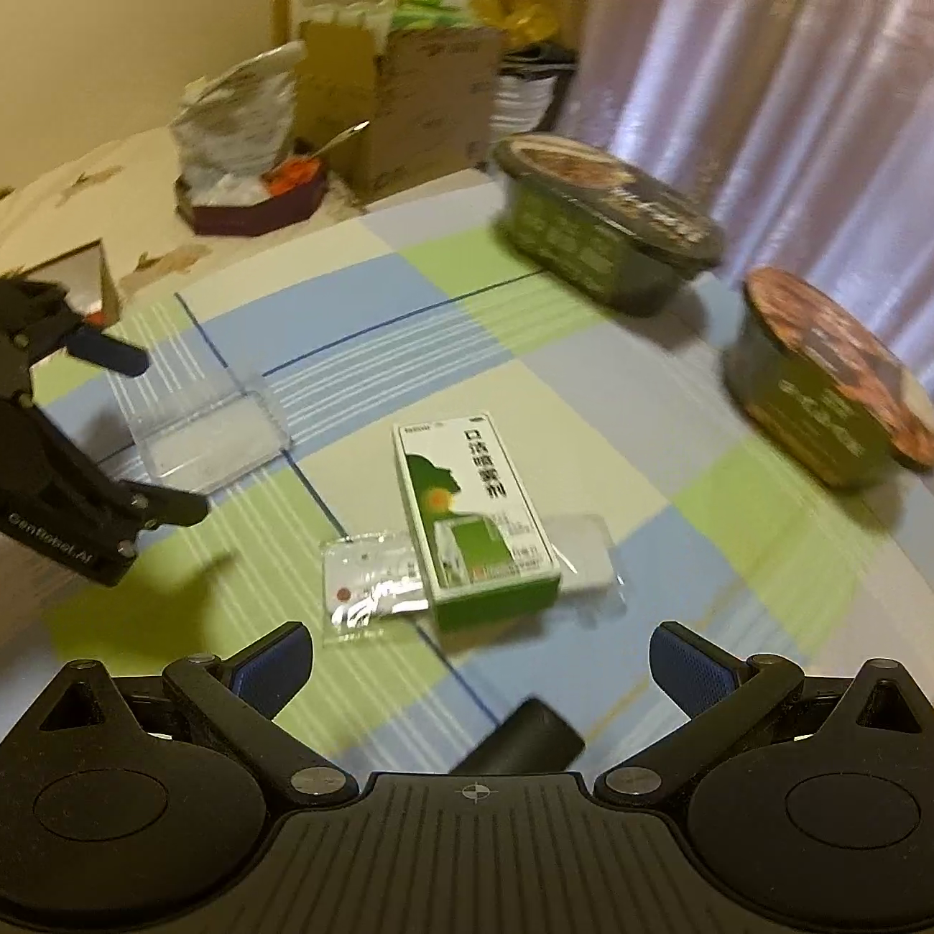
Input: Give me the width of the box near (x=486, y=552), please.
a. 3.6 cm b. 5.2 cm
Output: b
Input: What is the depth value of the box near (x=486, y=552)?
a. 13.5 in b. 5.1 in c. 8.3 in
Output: c
